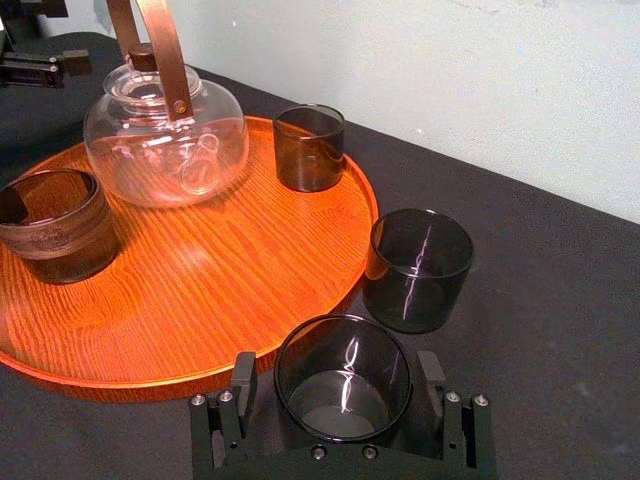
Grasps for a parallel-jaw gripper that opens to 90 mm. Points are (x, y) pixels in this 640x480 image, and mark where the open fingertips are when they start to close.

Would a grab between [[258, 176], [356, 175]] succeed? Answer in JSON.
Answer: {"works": false, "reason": "slips"}

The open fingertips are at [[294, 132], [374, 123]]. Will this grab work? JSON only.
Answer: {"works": false, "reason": "finger_hits_object"}

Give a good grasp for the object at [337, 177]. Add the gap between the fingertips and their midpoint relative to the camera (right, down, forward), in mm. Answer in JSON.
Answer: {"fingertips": [[262, 148], [353, 149]], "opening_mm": 86, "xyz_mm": [-13, -92, 374]}

